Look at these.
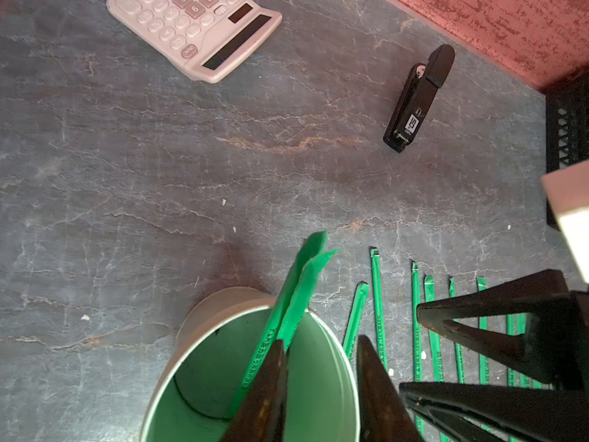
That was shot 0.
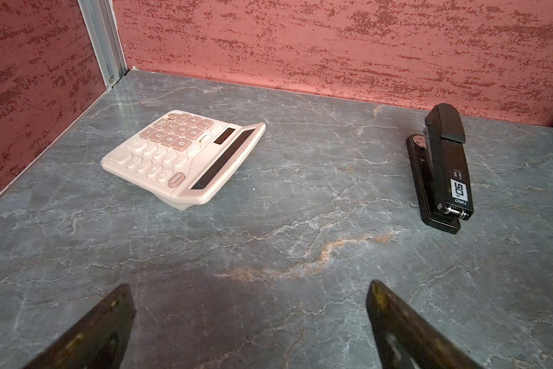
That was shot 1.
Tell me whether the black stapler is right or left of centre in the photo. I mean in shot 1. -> right
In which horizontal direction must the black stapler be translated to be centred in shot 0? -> left
